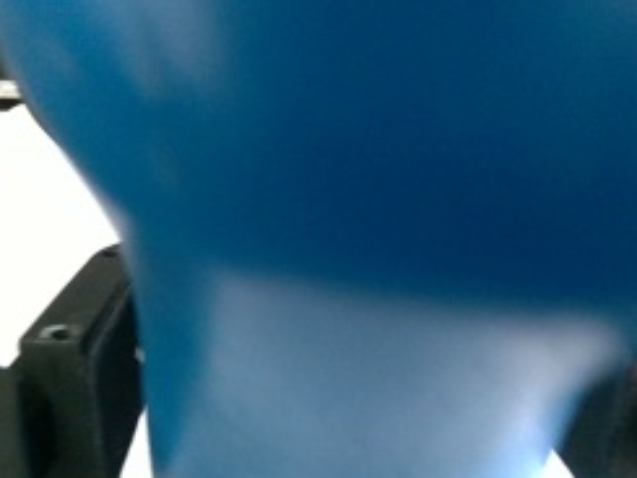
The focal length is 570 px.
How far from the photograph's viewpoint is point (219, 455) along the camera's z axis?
0.071 m

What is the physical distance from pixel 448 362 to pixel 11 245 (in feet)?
1.066

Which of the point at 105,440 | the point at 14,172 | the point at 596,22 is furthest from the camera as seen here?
the point at 14,172

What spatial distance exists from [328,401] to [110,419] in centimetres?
3.2

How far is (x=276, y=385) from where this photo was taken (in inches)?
2.47

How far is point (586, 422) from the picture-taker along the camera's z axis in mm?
80

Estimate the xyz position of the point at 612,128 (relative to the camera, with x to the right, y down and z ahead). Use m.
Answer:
(0.029, -0.011, 0.059)

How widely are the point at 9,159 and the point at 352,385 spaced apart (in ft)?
1.352

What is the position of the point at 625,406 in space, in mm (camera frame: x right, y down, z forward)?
(39, 21, 74)

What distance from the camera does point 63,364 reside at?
0.069 metres

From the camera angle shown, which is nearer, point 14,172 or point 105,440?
point 105,440

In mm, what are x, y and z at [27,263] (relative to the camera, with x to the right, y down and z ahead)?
(-167, 14, 311)

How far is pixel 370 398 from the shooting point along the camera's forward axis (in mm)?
64

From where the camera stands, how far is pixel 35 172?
1.267 feet

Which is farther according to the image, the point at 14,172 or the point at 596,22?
the point at 14,172

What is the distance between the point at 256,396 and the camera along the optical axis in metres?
0.064

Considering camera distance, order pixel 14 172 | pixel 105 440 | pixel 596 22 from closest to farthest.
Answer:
pixel 596 22 < pixel 105 440 < pixel 14 172

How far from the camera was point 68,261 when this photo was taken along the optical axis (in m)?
0.318

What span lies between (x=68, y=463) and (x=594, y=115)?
75 mm

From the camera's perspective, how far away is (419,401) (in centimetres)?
6.5
